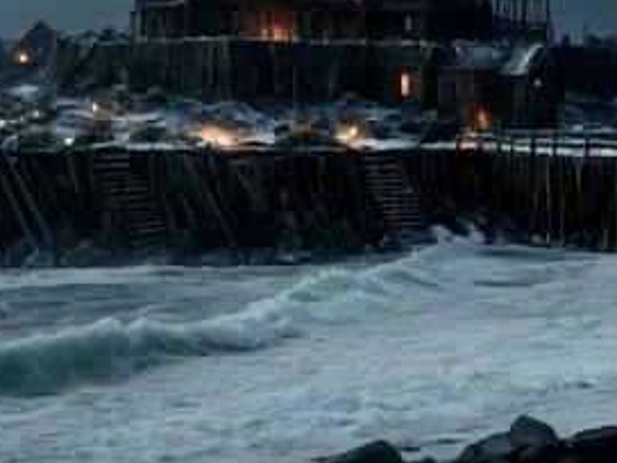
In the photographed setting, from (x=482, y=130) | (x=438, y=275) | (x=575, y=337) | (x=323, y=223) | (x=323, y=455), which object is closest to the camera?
(x=323, y=455)

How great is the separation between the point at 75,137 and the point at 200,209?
7341mm

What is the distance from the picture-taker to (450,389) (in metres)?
21.9

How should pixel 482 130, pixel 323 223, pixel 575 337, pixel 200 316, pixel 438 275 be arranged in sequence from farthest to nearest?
pixel 482 130 → pixel 323 223 → pixel 438 275 → pixel 200 316 → pixel 575 337

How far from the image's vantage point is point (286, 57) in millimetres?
62388

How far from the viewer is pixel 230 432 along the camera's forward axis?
63.2ft

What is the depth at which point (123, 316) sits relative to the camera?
33290mm

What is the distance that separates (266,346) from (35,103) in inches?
1355

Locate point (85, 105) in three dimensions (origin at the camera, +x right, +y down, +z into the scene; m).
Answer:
(-9.53, -5.37, 59.61)

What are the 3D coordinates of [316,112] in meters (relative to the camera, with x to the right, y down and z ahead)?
(0.33, -5.03, 59.48)

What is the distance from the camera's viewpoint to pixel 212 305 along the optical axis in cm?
3489

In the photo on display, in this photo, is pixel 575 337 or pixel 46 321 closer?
pixel 575 337

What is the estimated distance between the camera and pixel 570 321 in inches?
1182

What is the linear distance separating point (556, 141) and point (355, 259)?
846cm

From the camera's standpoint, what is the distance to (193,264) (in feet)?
146

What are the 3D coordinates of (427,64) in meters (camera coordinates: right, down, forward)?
(5.30, -7.43, 62.96)

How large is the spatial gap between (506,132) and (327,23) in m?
18.6

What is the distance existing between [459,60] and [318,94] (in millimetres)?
6423

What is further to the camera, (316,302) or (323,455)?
(316,302)

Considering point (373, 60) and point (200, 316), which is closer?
point (200, 316)

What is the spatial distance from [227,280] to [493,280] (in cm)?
754

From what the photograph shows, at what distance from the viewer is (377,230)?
48.5 metres

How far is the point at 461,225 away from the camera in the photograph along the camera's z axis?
164 feet
